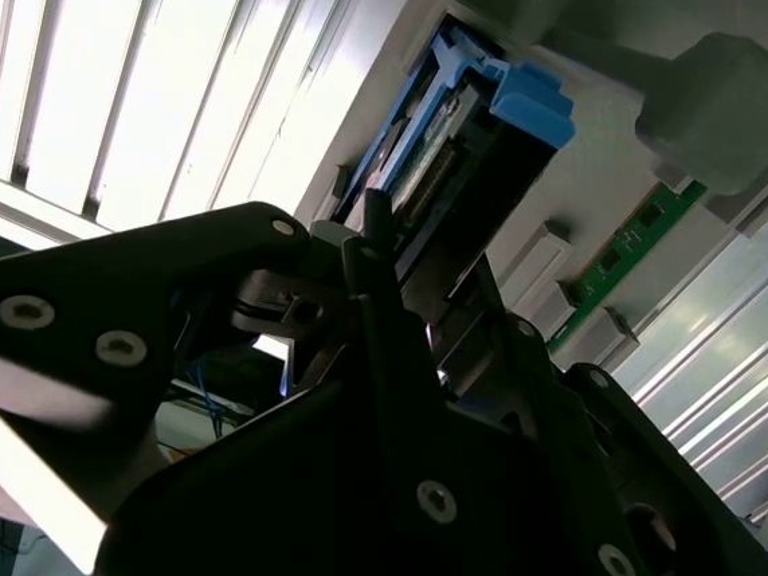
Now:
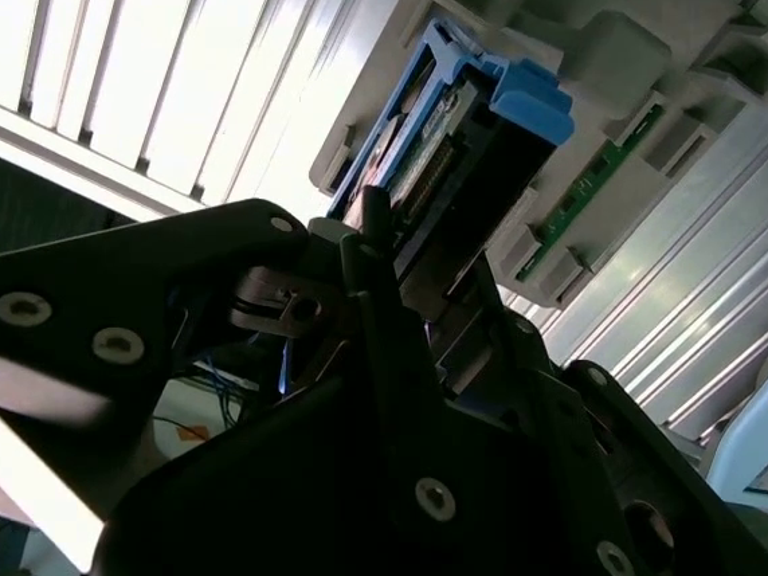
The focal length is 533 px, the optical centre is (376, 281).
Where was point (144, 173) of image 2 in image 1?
[93, 219]
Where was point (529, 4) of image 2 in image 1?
[568, 17]
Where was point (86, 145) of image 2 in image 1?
[21, 186]
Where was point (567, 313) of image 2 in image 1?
hidden
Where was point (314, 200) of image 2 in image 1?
hidden
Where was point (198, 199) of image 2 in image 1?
hidden
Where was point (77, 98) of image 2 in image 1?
[7, 130]
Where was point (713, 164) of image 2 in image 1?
out of view
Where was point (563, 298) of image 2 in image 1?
hidden
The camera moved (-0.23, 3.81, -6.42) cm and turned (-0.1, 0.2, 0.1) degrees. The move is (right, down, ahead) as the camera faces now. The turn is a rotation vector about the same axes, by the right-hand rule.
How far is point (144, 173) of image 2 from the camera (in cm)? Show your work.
Match in image 1: (93, 219)
Lens distortion: small
Without the rotation = (93, 219) rotated by (0.1, -0.2, -0.1) degrees = (90, 218)
Parallax in x = 90 − 144 = -54 px
Pixels from centre = 90 − 376 = -286 px
Depth = (focal length × move right − pixels from centre × move ahead) ÷ parallax = (533 × (-0.23) − (-286) × (-6.42)) ÷ (-54) = (-122.59 − 1836.12) ÷ (-54) = -1958.71 ÷ (-54) = 36.3 cm
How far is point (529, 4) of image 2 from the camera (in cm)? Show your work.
Match in image 1: (568, 17)
Lens distortion: small
Without the rotation = (568, 17) rotated by (0.1, -0.2, -0.1) degrees = (566, 16)
Parallax in x = 566 − 529 = 37 px
Pixels from centre = 566 − 376 = 190 px
Depth = (focal length × move right − pixels from centre × move ahead) ÷ parallax = (533 × (-0.23) − 190 × (-6.42)) ÷ 37 = (-122.59 − (-1219.8)) ÷ 37 = 1097.21 ÷ 37 = 29.7 cm
